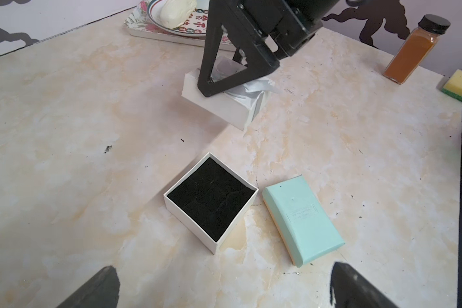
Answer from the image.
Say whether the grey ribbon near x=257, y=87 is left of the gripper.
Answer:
No.
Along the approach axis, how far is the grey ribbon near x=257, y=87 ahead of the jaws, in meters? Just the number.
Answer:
0.149
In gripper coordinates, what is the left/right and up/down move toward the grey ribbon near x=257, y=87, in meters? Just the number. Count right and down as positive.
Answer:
(0.033, -0.045)
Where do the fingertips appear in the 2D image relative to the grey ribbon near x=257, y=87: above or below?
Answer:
Below.
